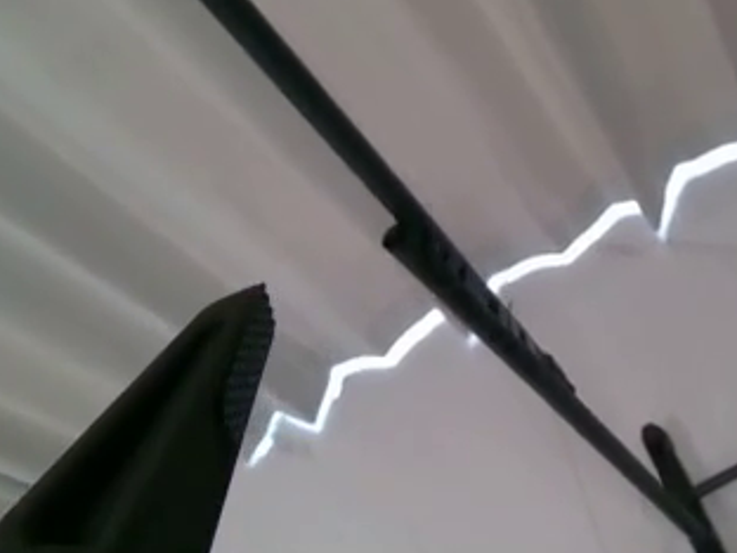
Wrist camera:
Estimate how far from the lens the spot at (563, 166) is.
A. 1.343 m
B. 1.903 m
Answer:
A. 1.343 m
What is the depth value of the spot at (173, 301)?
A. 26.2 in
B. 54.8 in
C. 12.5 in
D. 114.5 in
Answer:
B. 54.8 in
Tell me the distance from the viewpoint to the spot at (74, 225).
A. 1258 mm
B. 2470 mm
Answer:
A. 1258 mm
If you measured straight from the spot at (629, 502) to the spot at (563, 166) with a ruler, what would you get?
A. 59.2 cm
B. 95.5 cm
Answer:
A. 59.2 cm
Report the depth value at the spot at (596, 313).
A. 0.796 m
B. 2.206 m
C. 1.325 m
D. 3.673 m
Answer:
C. 1.325 m
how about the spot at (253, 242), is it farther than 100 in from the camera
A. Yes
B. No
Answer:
B. No
